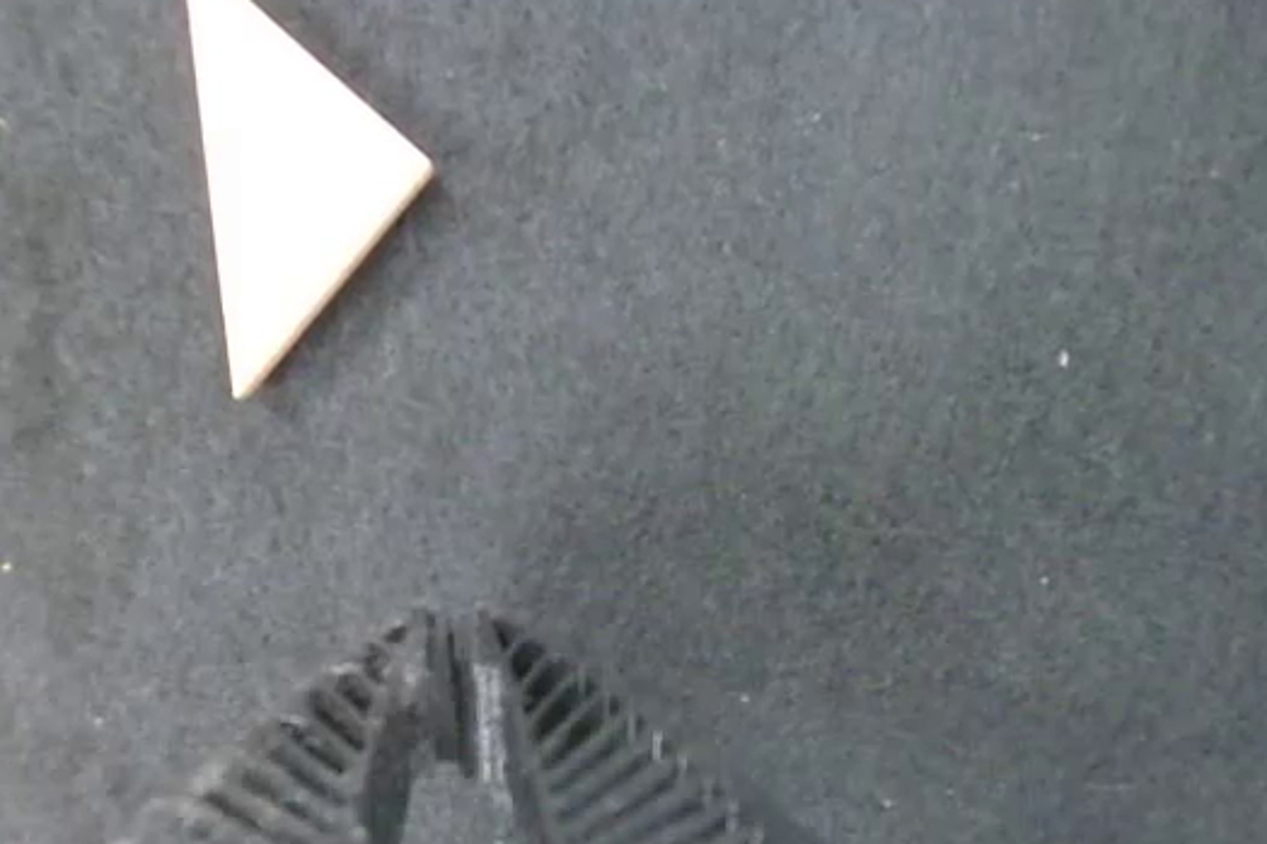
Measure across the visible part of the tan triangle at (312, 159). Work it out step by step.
Physical size ~ 2.3 cm
Endpoints: (207, 172), (413, 147)
Apparent size = sqrt((413 - 207)**2 + (172 - 147)**2) = 208 px
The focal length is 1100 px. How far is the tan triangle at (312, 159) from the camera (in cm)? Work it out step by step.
Distance from the camera = focal length * physical size / apparent size = 1100 * 2.3 / 208 = 12.2 cm
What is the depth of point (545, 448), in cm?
13.5
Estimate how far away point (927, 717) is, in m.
0.141
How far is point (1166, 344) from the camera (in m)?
0.135
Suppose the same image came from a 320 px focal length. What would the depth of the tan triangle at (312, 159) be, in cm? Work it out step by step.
Distance from the camera = focal length * physical size / apparent size = 320 * 2.3 / 208 = 3.5 cm
